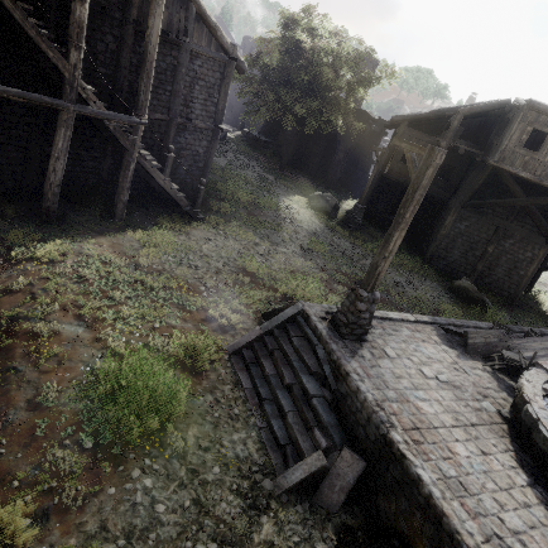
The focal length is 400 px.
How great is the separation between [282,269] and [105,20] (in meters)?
10.6

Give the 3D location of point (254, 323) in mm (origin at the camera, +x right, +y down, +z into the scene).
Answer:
(-581, 1429, 12025)

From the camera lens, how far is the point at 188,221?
676 inches

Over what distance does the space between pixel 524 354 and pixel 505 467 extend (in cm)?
516

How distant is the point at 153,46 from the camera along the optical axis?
40.4ft

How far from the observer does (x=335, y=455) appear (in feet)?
25.6

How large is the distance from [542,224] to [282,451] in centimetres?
1966

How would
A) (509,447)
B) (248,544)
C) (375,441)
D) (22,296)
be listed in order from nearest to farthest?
(248,544) < (375,441) < (509,447) < (22,296)

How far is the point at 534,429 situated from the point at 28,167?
16.1 metres

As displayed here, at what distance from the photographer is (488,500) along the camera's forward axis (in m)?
6.97

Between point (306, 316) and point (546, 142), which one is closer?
point (306, 316)

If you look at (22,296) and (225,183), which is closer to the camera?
(22,296)

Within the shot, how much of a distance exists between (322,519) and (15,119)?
14.1 meters

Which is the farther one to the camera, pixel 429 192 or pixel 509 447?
pixel 429 192

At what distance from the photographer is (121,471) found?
22.4 ft

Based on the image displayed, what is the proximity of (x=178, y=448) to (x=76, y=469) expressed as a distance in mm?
1673

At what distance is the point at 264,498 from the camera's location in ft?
24.0

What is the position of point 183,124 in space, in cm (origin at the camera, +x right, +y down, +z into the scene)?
(-387, -646, 1693)

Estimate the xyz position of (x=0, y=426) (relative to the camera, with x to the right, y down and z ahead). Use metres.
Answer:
(-4.61, 2.54, 6.94)

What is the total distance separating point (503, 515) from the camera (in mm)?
6798

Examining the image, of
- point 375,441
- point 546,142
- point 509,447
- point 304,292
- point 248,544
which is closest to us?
point 248,544

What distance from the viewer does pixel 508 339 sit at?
40.9 ft

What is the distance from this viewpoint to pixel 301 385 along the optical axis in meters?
9.01
